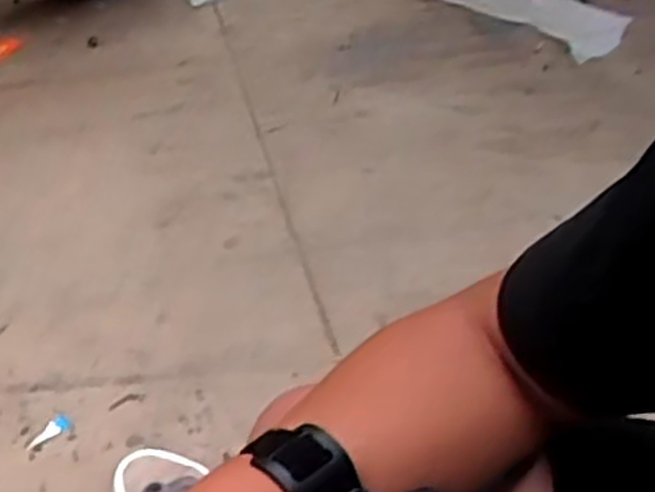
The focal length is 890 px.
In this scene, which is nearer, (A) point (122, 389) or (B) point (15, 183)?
(A) point (122, 389)

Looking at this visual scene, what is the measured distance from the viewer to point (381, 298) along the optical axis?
125.5cm

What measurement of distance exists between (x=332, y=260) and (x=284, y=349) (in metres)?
0.17

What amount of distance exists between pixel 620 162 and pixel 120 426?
0.84 meters

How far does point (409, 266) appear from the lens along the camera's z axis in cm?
128.5

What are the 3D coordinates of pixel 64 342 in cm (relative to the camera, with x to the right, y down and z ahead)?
(-36.0, 13.2, 120.2)

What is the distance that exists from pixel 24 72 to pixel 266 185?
58.9cm

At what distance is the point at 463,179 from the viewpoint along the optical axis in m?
1.40

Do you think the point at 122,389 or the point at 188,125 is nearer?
the point at 122,389

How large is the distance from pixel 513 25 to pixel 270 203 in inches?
26.88

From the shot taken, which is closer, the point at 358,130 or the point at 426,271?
the point at 426,271

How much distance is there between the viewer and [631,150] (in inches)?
54.98

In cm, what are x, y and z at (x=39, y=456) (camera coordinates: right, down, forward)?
(-35.0, 25.6, 106.8)

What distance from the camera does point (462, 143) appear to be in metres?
1.47

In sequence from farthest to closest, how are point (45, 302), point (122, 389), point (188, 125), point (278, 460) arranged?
point (188, 125) → point (45, 302) → point (122, 389) → point (278, 460)

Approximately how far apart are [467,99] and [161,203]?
567 mm

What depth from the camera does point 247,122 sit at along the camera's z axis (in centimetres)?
150.7

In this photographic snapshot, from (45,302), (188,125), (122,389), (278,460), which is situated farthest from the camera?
(188,125)

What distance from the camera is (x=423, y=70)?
1613mm

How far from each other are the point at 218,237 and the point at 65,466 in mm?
414

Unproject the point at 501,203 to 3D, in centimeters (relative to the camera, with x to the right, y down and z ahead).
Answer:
(26.1, -6.4, 134.5)

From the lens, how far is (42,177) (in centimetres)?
144.5

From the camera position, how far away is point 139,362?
1.16 metres
